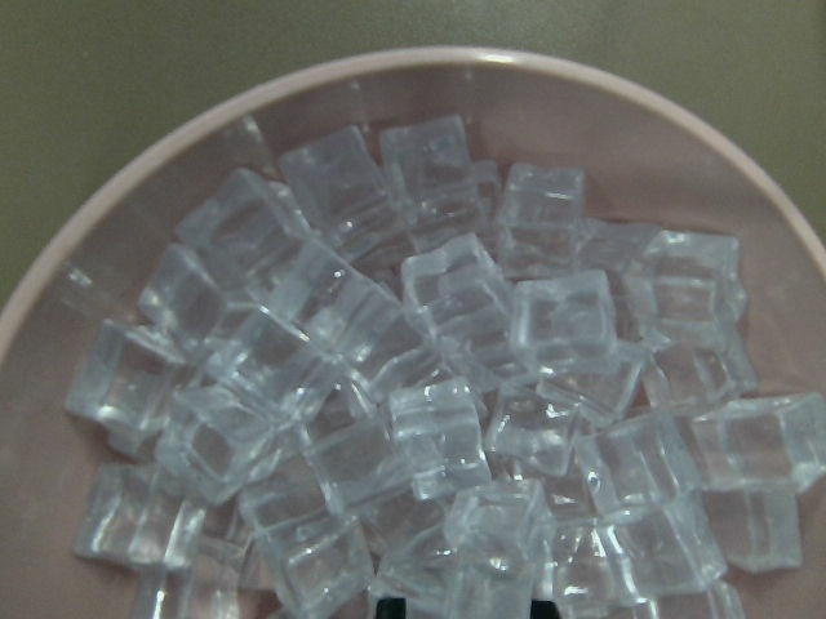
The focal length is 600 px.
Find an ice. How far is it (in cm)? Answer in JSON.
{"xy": [436, 432], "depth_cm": 16.0}
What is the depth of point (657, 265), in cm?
15.7
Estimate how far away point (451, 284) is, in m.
0.155
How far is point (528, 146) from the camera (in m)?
0.144
